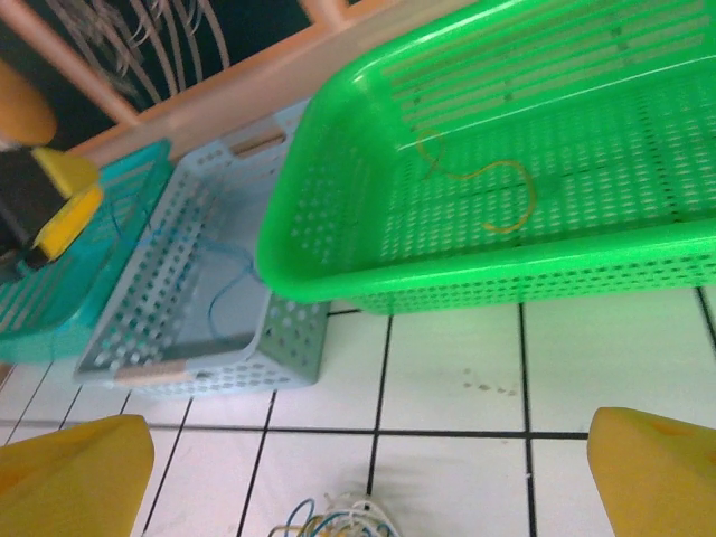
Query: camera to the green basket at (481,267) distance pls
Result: 21.7 cm
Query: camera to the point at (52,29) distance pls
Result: 53.3 cm
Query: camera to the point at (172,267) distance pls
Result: 48.5 cm
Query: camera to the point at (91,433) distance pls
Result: 8.1 cm
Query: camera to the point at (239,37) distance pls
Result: 50.4 cm
